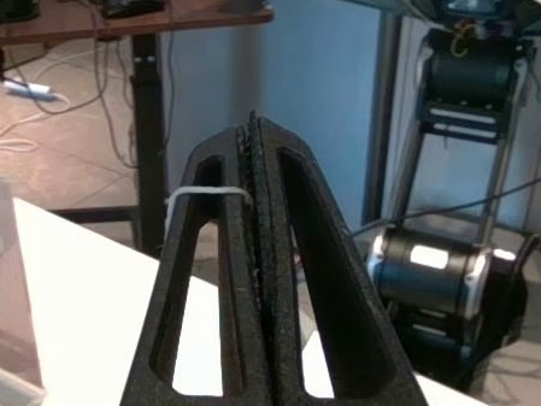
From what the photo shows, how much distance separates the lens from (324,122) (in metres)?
1.70

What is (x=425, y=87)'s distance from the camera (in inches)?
48.97

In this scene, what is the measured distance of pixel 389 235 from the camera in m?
1.25

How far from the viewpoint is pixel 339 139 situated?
1699 millimetres

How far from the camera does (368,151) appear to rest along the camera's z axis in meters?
1.67

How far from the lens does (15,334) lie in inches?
18.37

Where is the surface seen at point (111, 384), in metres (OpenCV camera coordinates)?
(-0.101, 0.114, 0.486)

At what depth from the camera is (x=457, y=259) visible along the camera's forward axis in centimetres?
119.2

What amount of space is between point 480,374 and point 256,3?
720 millimetres

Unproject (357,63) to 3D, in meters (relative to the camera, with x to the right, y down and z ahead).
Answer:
(0.171, -0.282, 1.595)

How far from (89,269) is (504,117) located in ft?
2.63

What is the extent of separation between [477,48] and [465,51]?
0.68 inches

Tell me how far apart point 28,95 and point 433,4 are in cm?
199.3

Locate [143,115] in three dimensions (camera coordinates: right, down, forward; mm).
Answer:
(-257, -177, 1552)

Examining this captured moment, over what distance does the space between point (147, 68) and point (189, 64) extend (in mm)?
333

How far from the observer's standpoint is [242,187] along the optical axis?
0.11 m

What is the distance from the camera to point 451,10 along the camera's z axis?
1.12 meters
